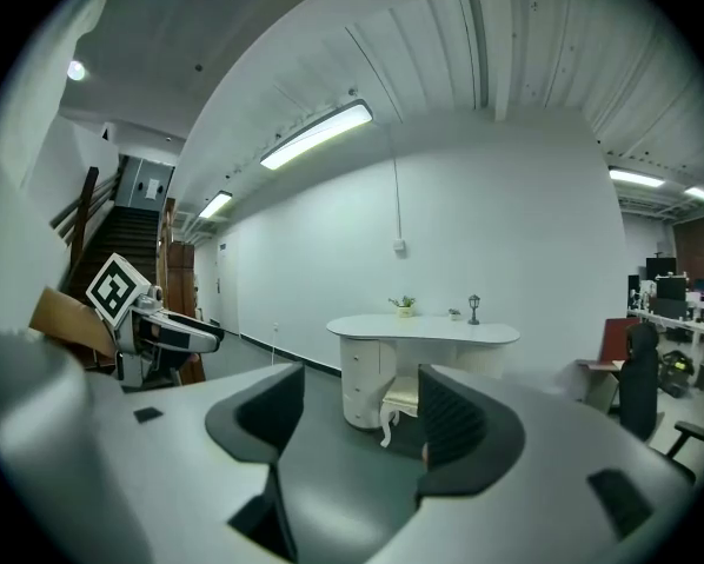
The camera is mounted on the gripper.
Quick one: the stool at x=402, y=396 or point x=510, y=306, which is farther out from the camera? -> point x=510, y=306
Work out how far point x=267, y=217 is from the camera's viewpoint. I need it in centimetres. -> approximately 256 centimetres
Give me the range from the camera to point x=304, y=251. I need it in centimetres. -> approximately 214 centimetres
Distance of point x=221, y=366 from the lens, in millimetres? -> approximately 1986 millimetres
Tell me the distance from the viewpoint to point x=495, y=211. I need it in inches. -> approximately 45 inches
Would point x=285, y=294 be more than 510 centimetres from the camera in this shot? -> nope
